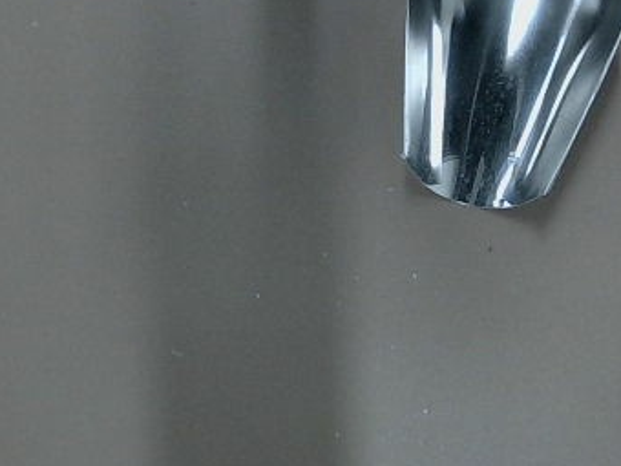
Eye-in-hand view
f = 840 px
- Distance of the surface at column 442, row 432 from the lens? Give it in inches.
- 15.5 in.
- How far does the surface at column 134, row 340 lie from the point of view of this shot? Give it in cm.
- 41.8 cm.
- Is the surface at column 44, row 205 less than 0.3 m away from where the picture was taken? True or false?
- False.
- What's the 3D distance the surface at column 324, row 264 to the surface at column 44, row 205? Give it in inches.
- 5.5 in.
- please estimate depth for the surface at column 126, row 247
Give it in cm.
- 42.0 cm.
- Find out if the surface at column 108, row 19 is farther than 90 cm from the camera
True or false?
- False.
